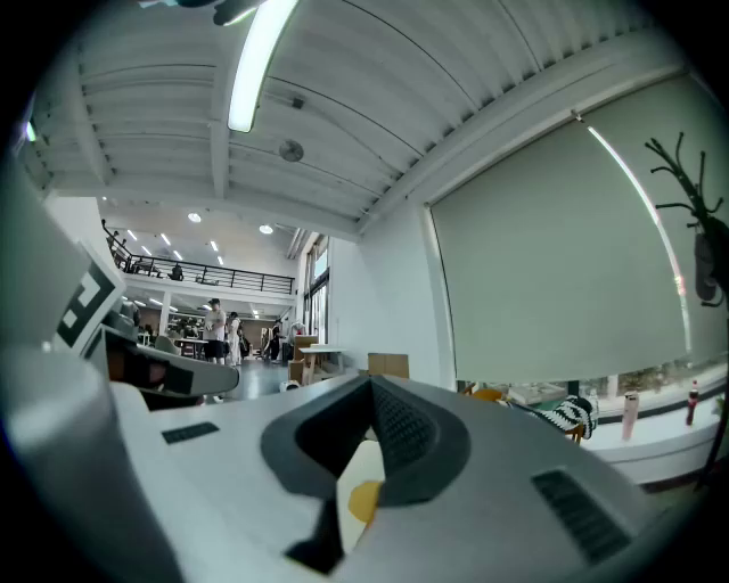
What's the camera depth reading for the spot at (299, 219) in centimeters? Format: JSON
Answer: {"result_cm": 206}
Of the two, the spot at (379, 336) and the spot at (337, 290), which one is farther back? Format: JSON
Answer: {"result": "spot at (337, 290)"}
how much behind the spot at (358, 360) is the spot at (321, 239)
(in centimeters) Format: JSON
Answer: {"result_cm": 371}
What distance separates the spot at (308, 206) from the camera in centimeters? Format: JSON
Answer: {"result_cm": 216}
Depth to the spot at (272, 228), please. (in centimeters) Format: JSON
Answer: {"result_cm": 624}
